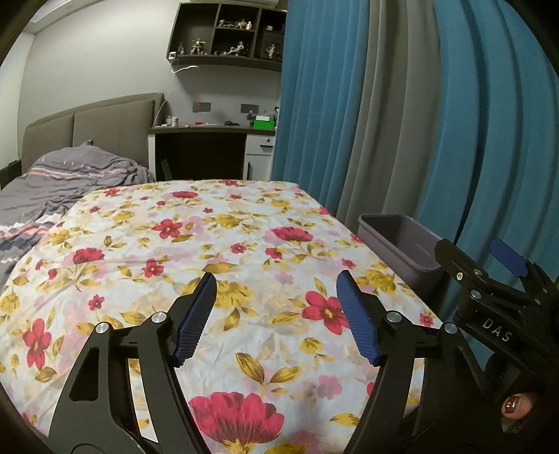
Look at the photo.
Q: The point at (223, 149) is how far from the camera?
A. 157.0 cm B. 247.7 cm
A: A. 157.0 cm
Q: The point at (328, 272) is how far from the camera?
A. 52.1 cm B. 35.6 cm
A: B. 35.6 cm
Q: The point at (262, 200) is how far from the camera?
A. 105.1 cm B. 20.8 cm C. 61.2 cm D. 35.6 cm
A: C. 61.2 cm
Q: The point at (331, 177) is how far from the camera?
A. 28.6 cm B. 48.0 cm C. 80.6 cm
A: C. 80.6 cm
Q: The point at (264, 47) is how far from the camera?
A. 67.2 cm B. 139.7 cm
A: B. 139.7 cm
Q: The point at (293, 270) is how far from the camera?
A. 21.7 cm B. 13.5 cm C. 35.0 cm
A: C. 35.0 cm
